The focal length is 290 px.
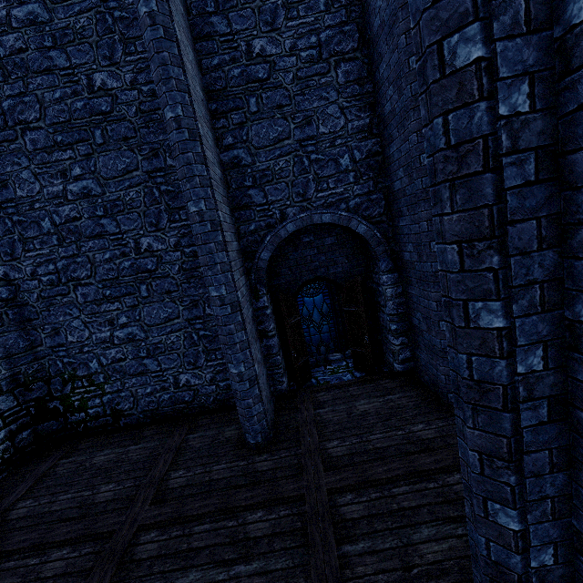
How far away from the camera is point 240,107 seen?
6.38 meters

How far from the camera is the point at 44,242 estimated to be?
22.3 feet

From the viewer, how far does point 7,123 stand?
20.9 ft

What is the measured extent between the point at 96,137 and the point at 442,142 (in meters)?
7.46

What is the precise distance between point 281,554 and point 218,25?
30.7ft

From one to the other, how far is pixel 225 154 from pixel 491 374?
21.3 feet

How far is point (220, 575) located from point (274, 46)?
9131 mm

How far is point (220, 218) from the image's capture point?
5.25m

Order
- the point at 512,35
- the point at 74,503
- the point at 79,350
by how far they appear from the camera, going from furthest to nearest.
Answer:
the point at 79,350 > the point at 74,503 > the point at 512,35

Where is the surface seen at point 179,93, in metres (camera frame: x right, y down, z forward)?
(-1.80, -3.20, 4.70)

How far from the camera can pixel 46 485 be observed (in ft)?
19.5

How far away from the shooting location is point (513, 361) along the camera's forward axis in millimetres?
1829

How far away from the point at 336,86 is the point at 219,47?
2601 mm

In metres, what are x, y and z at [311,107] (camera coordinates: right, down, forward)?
(0.45, -4.05, 6.40)

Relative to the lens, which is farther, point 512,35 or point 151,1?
point 151,1

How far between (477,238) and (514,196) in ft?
0.91

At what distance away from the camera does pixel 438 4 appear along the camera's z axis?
158cm

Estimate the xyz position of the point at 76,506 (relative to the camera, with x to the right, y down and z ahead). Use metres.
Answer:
(-3.87, 3.87, 5.24)

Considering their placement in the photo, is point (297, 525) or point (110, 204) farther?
point (110, 204)

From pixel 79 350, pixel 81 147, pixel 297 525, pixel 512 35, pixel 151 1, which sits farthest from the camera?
pixel 79 350

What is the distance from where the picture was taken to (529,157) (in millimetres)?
1599

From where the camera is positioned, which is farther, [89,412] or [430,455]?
[89,412]

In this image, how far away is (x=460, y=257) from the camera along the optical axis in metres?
1.83
